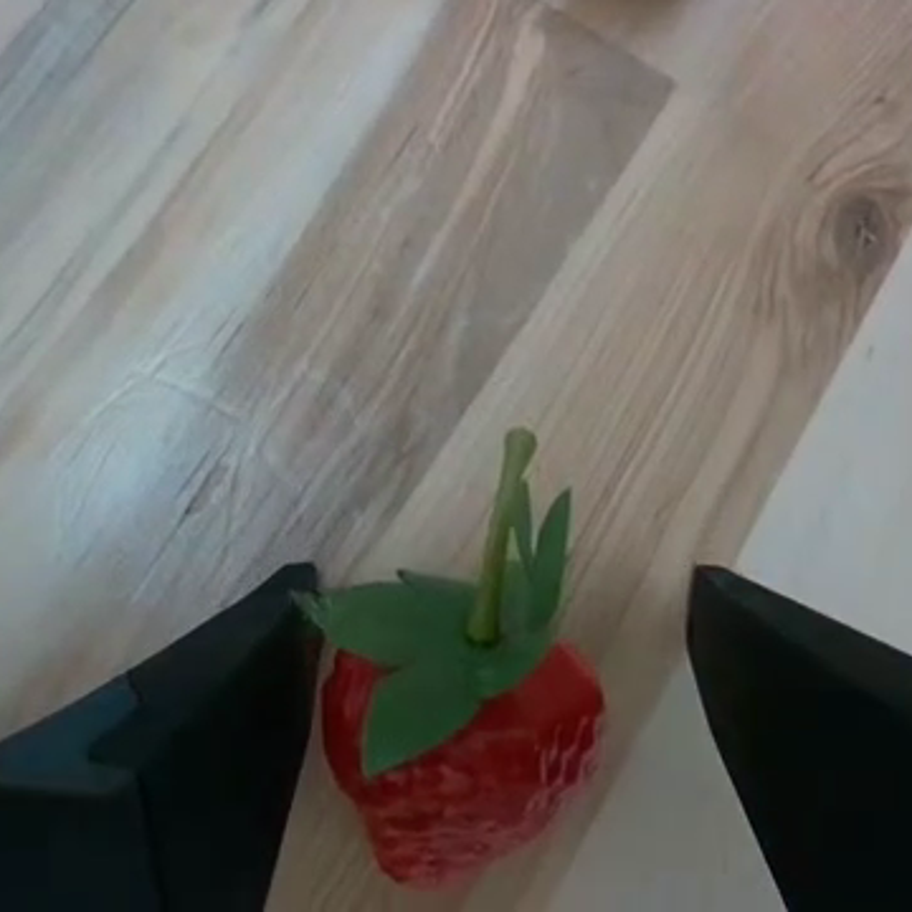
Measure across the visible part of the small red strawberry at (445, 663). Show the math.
True size ≈ 2.9 cm
Edge pixels: (324, 683), (562, 644)
Apparent size = √((562 − 324)² + (683 − 644)²) = 241 px
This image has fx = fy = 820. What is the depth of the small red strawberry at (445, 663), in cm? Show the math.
Depth = focal length × true size ÷ apparent size = 820 × 2.9 ÷ 241 = 9.9 cm
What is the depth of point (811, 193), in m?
0.12
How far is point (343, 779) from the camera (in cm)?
9.4
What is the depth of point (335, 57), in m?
0.11
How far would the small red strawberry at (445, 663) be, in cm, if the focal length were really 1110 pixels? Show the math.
Depth = focal length × true size ÷ apparent size = 1110 × 2.9 ÷ 241 = 13.4 cm
